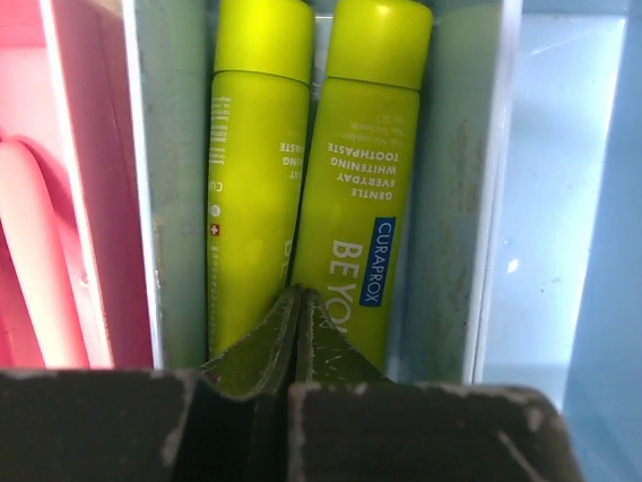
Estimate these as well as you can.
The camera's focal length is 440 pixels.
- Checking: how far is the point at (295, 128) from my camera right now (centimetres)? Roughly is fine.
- Approx. 13 centimetres
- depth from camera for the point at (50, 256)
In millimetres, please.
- Approx. 139 millimetres
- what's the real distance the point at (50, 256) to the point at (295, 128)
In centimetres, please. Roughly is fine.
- Approx. 9 centimetres
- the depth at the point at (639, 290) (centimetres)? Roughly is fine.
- Approx. 14 centimetres
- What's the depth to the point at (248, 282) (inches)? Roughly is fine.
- Approx. 5 inches
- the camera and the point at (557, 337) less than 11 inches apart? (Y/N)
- Y
